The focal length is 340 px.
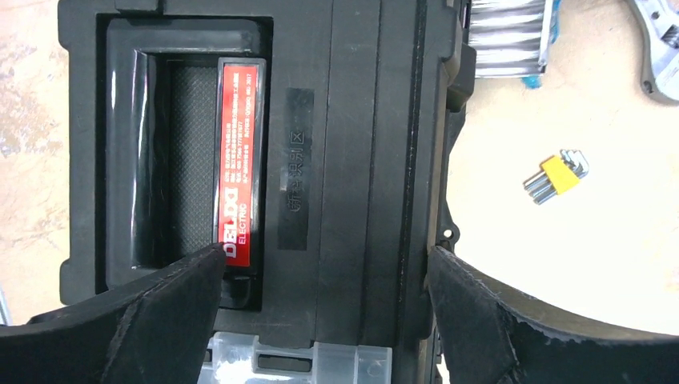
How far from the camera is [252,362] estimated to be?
14.2cm

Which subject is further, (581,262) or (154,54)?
(581,262)

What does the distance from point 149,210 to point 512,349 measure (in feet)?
0.483

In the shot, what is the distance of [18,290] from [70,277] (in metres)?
0.348

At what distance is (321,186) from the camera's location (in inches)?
5.48

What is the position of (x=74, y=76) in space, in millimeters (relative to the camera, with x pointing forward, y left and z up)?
(149, 119, 52)

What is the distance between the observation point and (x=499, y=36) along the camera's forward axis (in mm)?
238

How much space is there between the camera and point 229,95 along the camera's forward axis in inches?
5.61

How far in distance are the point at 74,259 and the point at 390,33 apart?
0.550 ft

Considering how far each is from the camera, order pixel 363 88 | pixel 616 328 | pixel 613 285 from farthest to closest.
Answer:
pixel 613 285 → pixel 363 88 → pixel 616 328

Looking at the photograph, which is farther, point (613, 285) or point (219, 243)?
point (613, 285)

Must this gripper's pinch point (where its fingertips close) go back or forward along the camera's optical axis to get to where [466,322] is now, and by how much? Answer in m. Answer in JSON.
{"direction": "back", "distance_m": 0.049}

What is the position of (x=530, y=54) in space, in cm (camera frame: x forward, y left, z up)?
(23.9, -13.0, 9.9)

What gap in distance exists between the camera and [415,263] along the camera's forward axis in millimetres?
137

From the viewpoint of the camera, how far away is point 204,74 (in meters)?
0.154

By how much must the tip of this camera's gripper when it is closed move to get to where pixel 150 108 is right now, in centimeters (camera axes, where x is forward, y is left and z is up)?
(0.0, 7.6, 6.2)

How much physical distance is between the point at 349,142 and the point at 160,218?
0.093 metres

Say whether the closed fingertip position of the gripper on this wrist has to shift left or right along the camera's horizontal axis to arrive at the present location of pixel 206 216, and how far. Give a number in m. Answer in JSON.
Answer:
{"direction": "left", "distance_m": 0.056}

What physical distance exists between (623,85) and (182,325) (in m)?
0.408

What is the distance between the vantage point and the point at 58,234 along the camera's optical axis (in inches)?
14.85

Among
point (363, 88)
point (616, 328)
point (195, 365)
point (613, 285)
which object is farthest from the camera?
point (613, 285)

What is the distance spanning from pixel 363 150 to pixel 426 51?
0.045 metres

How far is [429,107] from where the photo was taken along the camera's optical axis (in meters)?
0.135

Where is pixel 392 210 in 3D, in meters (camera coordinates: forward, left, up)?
(0.137, -0.019, -0.006)

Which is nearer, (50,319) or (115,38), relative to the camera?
(50,319)

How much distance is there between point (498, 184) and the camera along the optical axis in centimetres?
33.8

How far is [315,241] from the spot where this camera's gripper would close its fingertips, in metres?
0.011
